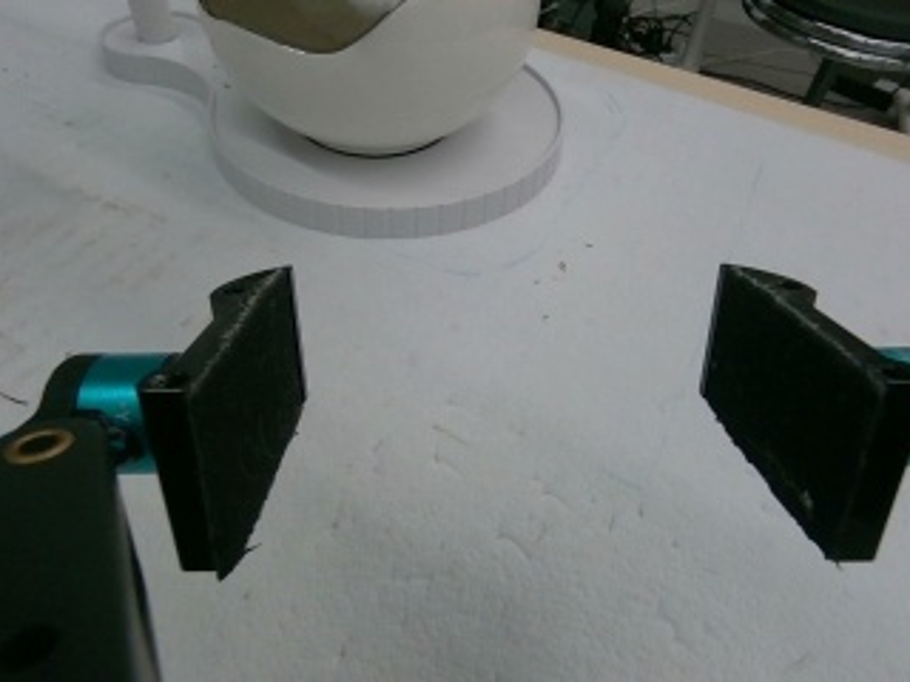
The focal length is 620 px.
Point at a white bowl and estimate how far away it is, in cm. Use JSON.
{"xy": [376, 98], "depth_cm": 22.1}
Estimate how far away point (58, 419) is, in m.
0.08
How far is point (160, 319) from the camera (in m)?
0.22
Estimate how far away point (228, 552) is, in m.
0.08
